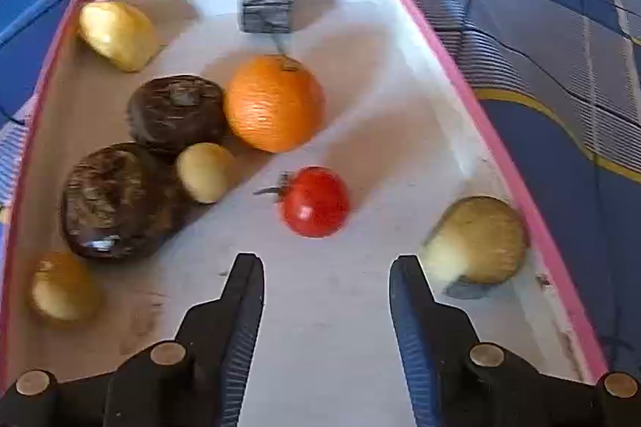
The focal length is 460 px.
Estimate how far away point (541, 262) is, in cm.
14.7
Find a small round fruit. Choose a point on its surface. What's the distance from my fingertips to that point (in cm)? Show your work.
Where the fingertips would meet: pixel (323, 266), depth ~ 13.1 cm
Small round fruit: pixel (206, 167), depth ~ 17.0 cm
Forward = object depth - fingertip depth = 17.0 - 13.1 = 3.9 cm
Right of the fingertips ~ -4.5 cm
Down from the fingertips ~ -2.7 cm
Total distance = sqrt(forward**2 + right**2 + down**2) = sqrt(3.9**2 + (-4.5)**2 + (-2.7)**2) = 6.5 cm
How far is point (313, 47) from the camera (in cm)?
24.9
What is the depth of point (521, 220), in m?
0.15
